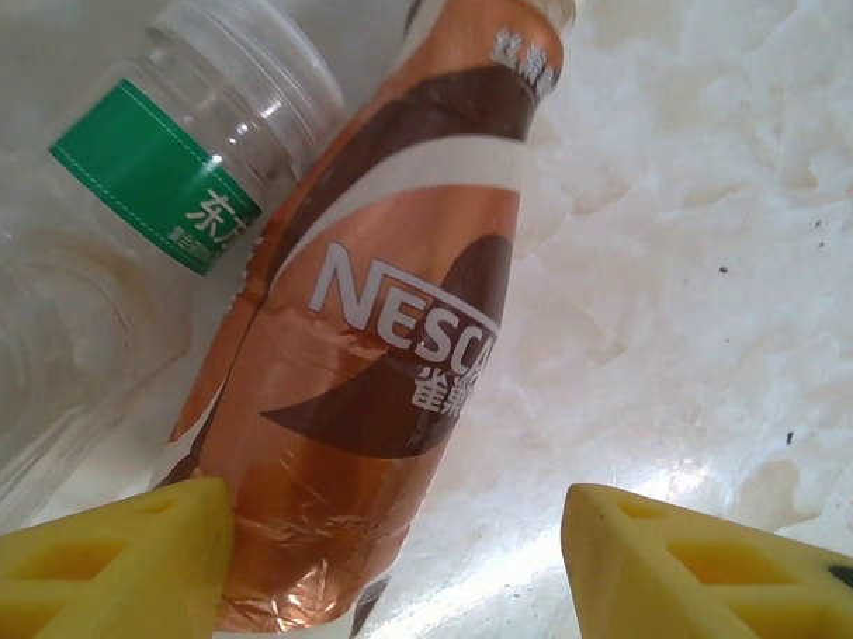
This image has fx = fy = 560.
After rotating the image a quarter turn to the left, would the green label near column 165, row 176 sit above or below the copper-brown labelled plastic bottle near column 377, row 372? below
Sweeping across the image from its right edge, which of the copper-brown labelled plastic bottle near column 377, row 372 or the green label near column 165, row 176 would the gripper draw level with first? the copper-brown labelled plastic bottle
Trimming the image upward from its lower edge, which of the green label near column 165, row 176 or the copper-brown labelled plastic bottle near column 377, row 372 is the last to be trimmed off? the green label
